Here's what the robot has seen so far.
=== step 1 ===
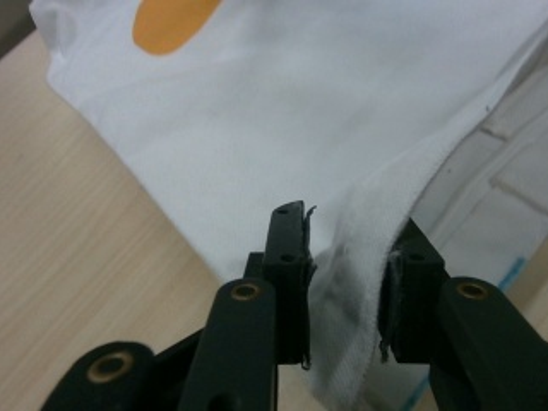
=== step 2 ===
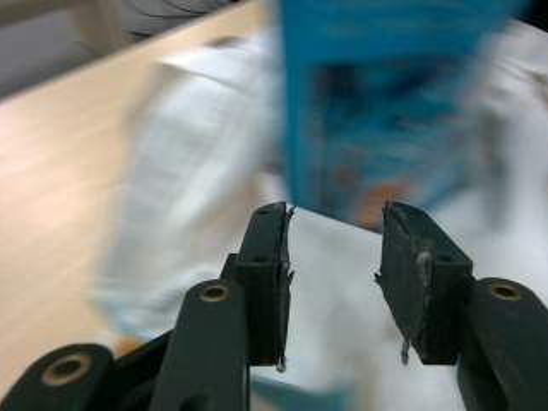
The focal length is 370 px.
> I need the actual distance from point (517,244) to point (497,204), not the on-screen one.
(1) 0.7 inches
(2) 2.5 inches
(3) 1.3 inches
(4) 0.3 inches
(3)
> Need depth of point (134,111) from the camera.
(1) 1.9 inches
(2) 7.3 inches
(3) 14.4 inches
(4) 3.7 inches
(3)
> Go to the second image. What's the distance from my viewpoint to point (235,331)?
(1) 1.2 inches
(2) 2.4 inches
(2)
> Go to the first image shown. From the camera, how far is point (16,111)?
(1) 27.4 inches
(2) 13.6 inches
(2)
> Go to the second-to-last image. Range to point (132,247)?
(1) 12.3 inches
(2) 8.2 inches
(2)
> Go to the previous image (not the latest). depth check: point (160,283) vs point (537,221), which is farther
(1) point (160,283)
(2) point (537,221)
(1)
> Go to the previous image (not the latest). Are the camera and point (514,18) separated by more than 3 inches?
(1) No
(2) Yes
(2)
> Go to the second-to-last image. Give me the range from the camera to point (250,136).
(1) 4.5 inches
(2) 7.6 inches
(2)
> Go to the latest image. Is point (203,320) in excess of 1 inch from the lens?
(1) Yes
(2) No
(1)
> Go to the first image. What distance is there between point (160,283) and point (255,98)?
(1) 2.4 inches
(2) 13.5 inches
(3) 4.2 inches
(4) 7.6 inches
(3)
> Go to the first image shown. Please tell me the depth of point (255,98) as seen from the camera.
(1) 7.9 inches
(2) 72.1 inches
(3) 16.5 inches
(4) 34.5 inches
(1)
